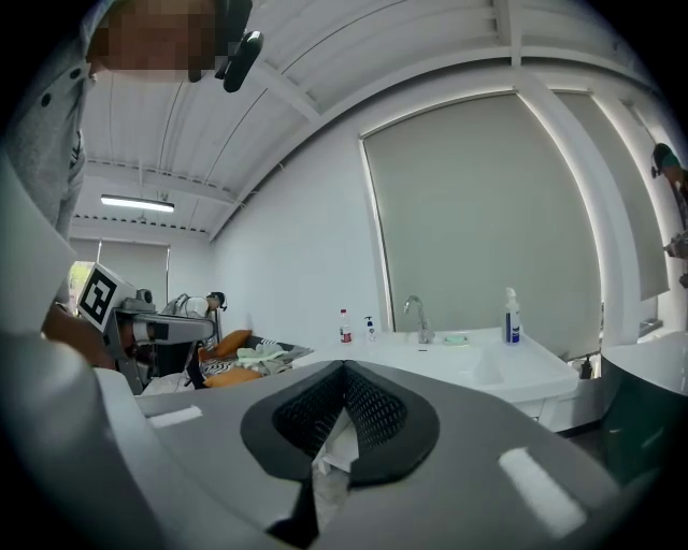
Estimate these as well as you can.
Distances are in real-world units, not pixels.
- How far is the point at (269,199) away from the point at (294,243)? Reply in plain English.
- approx 2.8ft
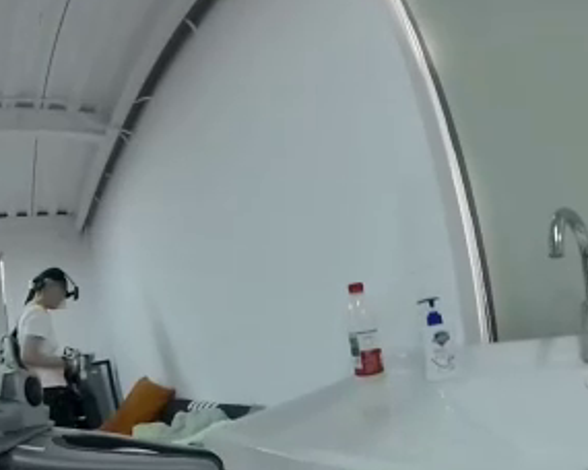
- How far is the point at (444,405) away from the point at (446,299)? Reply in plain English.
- approx 0.8ft
